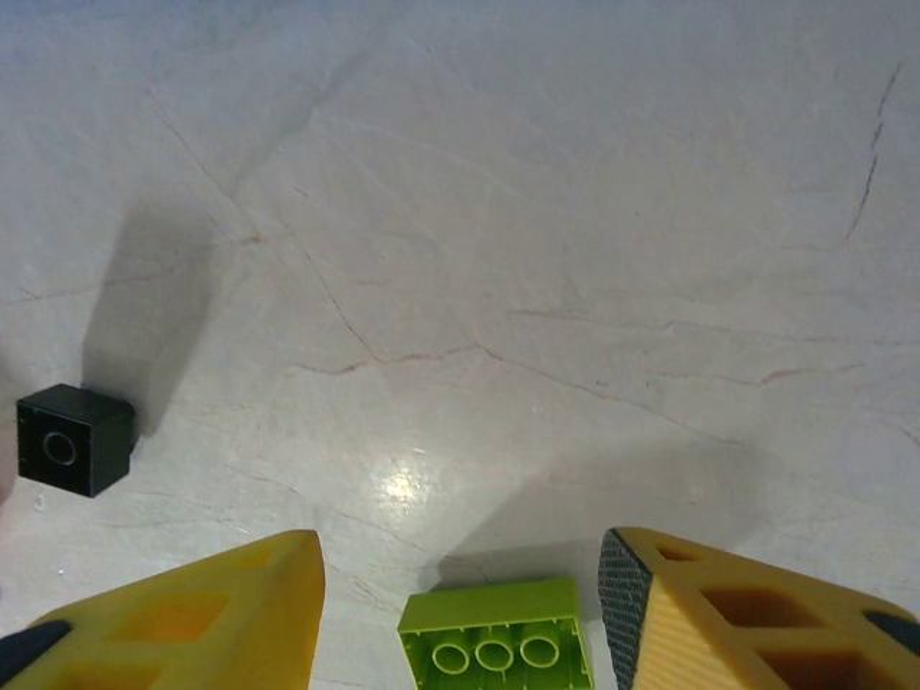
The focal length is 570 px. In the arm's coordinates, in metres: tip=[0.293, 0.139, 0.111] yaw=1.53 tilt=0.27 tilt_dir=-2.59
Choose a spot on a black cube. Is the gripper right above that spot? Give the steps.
Black cube: at (75, 431)
Spot straight below the gripper: (506, 381)
Gap right in the picture ≈ -0.150 m
Gap up in the picture ≈ -0.017 m
Picture right, in the arm's axes = (cos(yaw), sin(yaw)) = (cos(1.53), sin(1.53)) = (0.041, 0.999)
Picture up, in the arm's axes = (-sin(yaw), cos(yaw)) = (-0.999, 0.041)
Move = gap right · picture right + gap up · picture up = -0.150 · (0.041, 0.999) + (-0.017) · (-0.999, 0.041) = (0.011, -0.151) m
Target = tip + move = (0.293, 0.139) + (0.011, -0.151) = (0.304, -0.012) m
Distance to move = √(0.011² + (-0.151)²) = 0.151 m
Lined up (within 0.02 m)? 0.151 ≥ 0.02, so no
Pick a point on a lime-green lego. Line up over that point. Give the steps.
Lime-green lego: at (499, 636)
Spot straight below the gripper: (506, 381)
Gap right in the picture ≈ 0.000 m
Gap up in the picture ≈ -0.088 m
Picture right, in the arm's axes = (cos(yaw), sin(yaw)) = (cos(1.53), sin(1.53)) = (0.041, 0.999)
Picture up, in the arm's axes = (-sin(yaw), cos(yaw)) = (-0.999, 0.041)
Move = gap right · picture right + gap up · picture up = 0.000 · (0.041, 0.999) + (-0.088) · (-0.999, 0.041) = (0.088, -0.004) m
Target = tip + move = (0.293, 0.139) + (0.088, -0.004) = (0.381, 0.135) m
Distance to move = √(0.088² + (-0.004)²) = 0.088 m
Lined up to begin with (within 0.02 m)? 0.088 ≥ 0.02, so no
